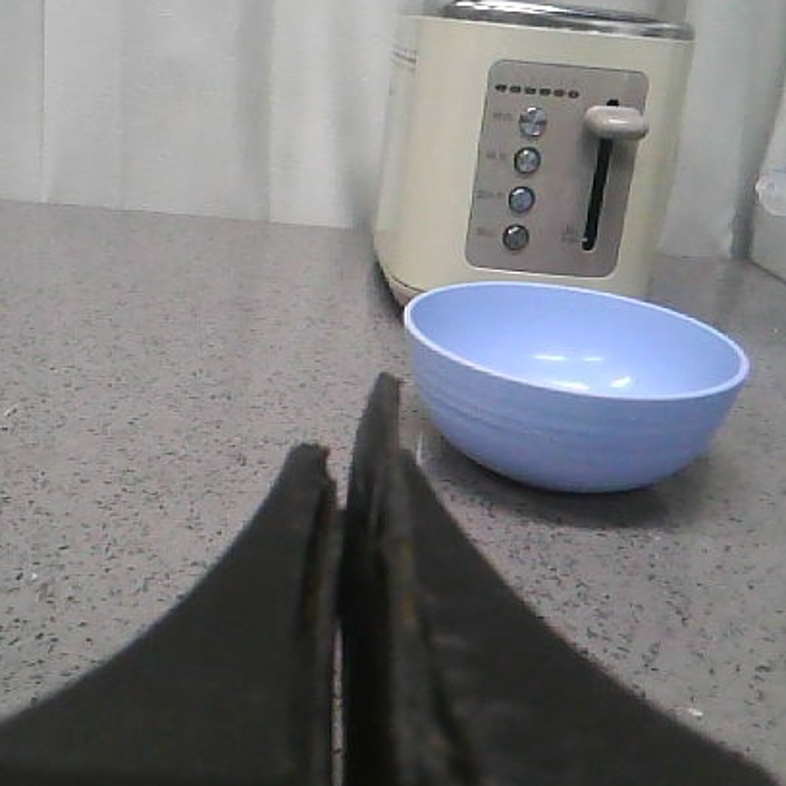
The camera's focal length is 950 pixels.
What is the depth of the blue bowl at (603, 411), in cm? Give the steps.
Physical size ≈ 11.2 cm
Opposite edges: (412, 367), (727, 412)
Apparent size = √((727 − 412)² + (412 − 367)²) = 318 px
Depth = focal length × physical size ÷ apparent size = 950 × 11.2 ÷ 318 = 33.5 cm
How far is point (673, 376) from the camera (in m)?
0.40
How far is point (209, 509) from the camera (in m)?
0.33
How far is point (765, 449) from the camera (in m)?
0.42
